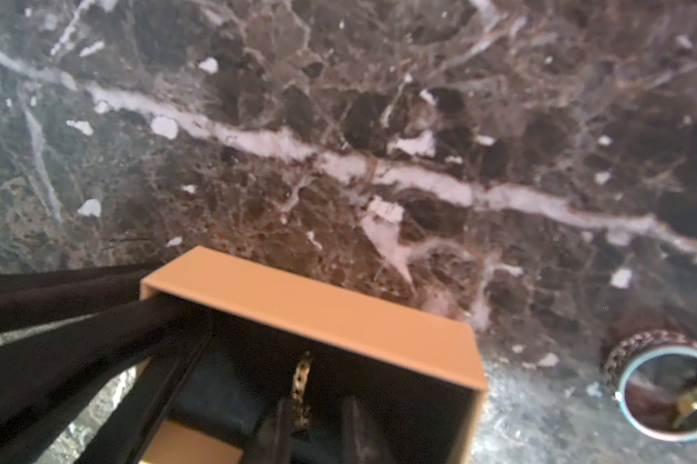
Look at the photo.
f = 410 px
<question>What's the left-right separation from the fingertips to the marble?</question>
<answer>right: 32 mm</answer>
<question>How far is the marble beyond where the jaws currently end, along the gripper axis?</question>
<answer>32 mm</answer>
